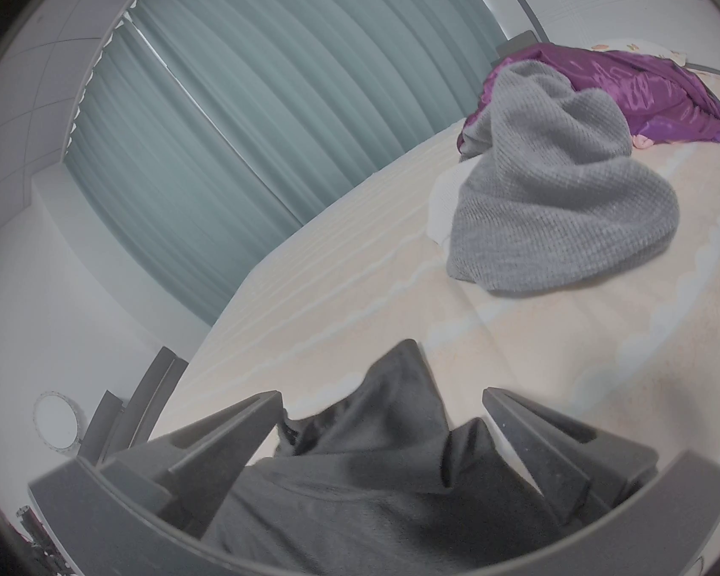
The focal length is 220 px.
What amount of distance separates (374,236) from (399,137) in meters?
1.074

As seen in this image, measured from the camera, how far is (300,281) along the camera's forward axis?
437 millimetres

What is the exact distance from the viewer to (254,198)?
4.405 feet

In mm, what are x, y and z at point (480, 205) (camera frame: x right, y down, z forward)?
(85, -59, 136)

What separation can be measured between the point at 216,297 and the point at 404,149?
2.052 metres

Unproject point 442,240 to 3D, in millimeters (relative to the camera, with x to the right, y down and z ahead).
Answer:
(78, -45, 197)

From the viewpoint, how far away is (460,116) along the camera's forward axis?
0.984 metres

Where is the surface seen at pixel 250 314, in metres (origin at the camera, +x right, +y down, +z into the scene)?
(-0.283, 0.067, 0.540)

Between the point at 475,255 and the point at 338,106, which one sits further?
the point at 338,106

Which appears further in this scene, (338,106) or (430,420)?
(338,106)

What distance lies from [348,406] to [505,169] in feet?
0.594

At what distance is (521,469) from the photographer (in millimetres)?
59

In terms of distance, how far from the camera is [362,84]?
0.916 meters

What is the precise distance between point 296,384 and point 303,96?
4.566 ft

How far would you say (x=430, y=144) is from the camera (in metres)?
0.702

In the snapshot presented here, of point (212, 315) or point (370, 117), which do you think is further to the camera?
point (212, 315)

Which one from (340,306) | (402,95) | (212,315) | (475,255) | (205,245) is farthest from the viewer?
(212,315)

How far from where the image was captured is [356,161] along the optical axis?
3.851ft

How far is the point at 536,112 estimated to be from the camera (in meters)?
0.082

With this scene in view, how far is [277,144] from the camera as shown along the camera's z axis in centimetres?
112.7

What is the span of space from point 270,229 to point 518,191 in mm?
1587

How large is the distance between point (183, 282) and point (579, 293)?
2.556 meters

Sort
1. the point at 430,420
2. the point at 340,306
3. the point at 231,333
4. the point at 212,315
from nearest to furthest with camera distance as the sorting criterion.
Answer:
the point at 430,420 < the point at 340,306 < the point at 231,333 < the point at 212,315
